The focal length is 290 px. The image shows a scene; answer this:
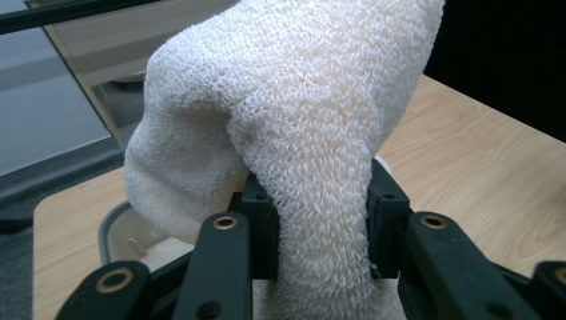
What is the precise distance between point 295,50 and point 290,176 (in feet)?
0.12

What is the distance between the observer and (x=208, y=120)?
94 mm

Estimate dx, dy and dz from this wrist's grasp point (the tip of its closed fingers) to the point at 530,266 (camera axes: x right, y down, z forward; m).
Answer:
(0.293, 0.122, 0.239)

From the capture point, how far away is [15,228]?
3.650ft

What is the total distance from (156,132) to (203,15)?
1388 millimetres

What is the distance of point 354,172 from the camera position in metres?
0.08

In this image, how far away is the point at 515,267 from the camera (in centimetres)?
35.2

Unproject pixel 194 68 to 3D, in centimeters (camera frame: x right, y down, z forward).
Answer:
(-2.6, -2.7, 8.4)

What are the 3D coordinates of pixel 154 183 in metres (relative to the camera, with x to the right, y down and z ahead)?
(-0.061, 0.011, 0.136)

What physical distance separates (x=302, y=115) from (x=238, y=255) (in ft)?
0.13

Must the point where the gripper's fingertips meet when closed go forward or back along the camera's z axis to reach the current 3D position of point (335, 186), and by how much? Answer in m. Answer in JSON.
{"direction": "back", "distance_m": 0.034}

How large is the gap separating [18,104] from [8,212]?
452 mm

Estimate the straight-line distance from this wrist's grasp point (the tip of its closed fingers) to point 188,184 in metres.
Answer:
0.05

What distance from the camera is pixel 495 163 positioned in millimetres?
470

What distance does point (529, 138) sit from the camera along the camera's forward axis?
50.9 centimetres

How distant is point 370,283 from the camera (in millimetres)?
81

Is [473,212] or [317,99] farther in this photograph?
[473,212]

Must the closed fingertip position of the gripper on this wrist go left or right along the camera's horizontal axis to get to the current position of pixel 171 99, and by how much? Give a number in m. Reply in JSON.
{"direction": "left", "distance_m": 0.045}

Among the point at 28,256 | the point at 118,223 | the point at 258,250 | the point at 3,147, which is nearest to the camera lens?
the point at 258,250

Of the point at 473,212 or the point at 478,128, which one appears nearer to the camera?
the point at 473,212

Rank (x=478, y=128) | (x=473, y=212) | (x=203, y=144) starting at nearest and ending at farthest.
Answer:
(x=203, y=144) < (x=473, y=212) < (x=478, y=128)

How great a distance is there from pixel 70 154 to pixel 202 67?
1.58 m

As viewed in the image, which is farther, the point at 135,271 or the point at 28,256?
the point at 28,256

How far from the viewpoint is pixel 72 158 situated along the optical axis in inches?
53.03

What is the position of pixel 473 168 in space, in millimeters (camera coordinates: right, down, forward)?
(307, 14, 465)

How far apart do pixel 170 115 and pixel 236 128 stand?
27mm

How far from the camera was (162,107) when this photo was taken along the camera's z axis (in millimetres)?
95
